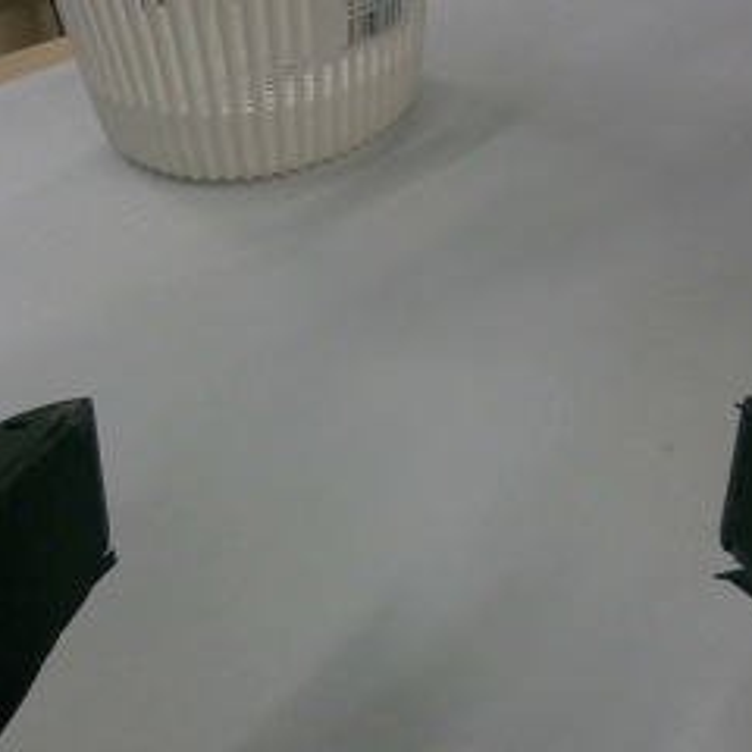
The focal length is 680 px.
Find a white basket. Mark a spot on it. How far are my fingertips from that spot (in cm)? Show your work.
Where the fingertips would meet: at (418, 421), depth ≈ 11.4 cm
White basket: at (242, 86), depth ≈ 24.9 cm
Ahead = object depth − fingertip depth = 24.9 − 11.4 = 13.5 cm
Right of the fingertips ≈ -5.3 cm
Down from the fingertips ≈ -11.4 cm
Distance = √(ahead² + right² + down²) = √(13.5² + (-5.3)² + (-11.4)²) = 18.4 cm
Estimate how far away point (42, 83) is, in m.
0.36
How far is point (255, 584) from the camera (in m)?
0.16
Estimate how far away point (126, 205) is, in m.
0.28
